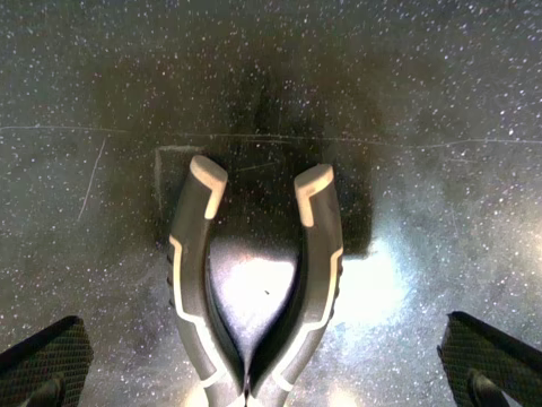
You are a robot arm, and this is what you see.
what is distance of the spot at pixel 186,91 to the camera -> Approximately 11.5 centimetres.
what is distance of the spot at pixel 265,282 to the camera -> Approximately 13.3 centimetres.
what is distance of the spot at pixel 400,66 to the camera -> Approximately 11.7 centimetres.
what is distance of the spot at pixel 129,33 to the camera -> Approximately 10.9 centimetres.
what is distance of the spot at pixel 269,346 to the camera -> Approximately 13.4 centimetres.
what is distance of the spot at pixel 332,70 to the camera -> Approximately 11.6 centimetres.
